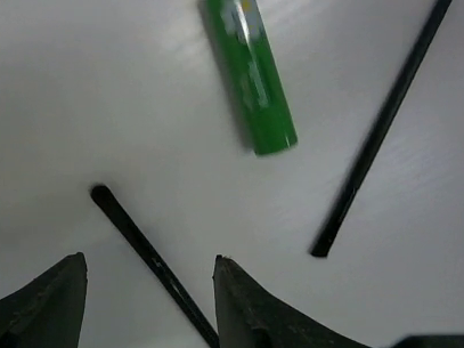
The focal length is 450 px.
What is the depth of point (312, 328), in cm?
8.6
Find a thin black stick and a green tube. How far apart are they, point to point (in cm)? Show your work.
Thin black stick: at (320, 248), depth ≈ 21.5 cm
Green tube: at (237, 31), depth ≈ 16.8 cm
Difference across the image ≈ 9.8 cm
Depth difference = 21.5 − 16.8 = 4.7 cm
Total distance = √(difference across the image² + depth difference²) = √(9.8² + 4.7²) = 10.9 cm
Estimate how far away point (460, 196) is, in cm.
21.4
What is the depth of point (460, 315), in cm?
23.5
